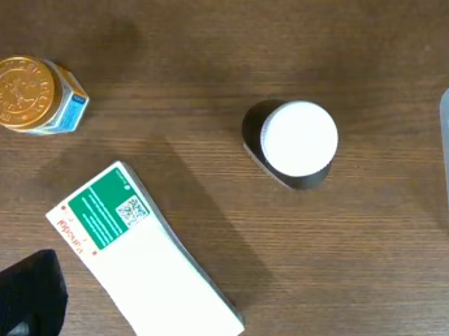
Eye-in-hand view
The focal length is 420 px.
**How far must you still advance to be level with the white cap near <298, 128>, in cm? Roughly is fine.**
8

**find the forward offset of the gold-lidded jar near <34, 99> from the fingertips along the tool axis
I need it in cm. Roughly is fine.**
13

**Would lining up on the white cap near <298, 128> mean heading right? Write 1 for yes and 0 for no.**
1

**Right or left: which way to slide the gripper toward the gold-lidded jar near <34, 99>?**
left

